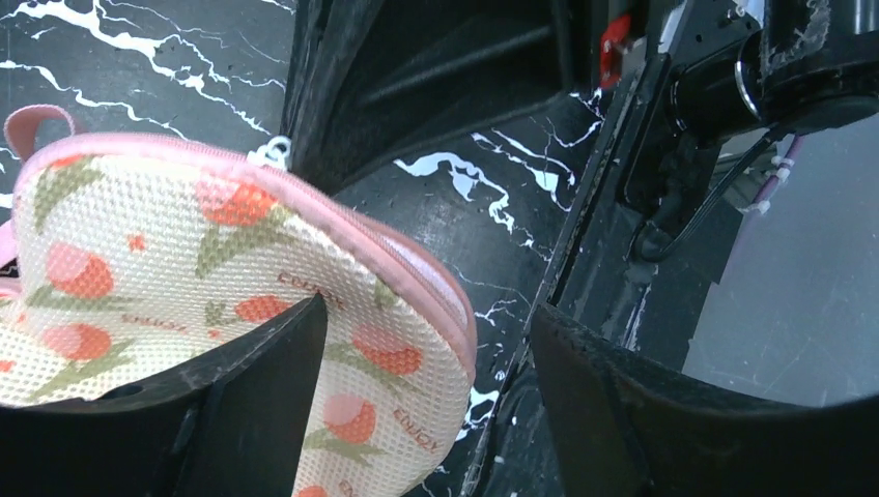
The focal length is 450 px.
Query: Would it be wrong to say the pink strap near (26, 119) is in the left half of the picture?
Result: no
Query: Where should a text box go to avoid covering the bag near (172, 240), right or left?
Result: right
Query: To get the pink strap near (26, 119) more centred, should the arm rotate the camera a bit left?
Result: yes
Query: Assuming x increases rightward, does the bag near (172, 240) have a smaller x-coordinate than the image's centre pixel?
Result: yes
